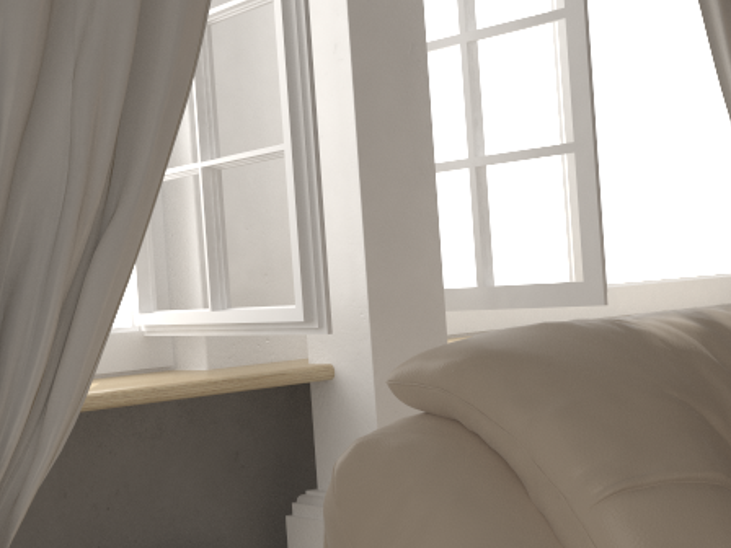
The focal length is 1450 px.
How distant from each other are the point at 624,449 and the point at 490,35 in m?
1.67

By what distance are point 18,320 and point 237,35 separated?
128cm

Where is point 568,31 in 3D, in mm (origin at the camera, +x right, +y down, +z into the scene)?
(408, -487, 2920)

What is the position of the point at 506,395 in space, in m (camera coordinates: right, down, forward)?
(0.16, 0.14, 1.64)

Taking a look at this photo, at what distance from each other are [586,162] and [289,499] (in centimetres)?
95

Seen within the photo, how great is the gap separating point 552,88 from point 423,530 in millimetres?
2444

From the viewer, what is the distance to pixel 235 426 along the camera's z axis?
9.86 feet

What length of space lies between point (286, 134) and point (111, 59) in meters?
0.49

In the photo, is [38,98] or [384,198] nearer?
[38,98]

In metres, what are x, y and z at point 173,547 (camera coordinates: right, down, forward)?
(-0.39, 0.55, 2.90)

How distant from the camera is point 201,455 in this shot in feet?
9.68

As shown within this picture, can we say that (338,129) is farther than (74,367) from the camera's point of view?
Yes

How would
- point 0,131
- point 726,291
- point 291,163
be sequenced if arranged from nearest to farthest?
point 0,131 < point 291,163 < point 726,291

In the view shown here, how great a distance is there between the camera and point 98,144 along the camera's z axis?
2.00 metres

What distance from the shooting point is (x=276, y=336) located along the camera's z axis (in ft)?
10.1

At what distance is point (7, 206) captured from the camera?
196 cm

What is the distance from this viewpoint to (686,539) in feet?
4.96

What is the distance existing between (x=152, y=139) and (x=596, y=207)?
3.71 feet

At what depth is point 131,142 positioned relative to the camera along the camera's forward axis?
208cm

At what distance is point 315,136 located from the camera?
2437mm

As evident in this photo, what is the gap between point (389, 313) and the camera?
2810mm

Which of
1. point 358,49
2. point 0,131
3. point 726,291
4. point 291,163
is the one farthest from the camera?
point 726,291

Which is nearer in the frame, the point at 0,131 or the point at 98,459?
the point at 0,131
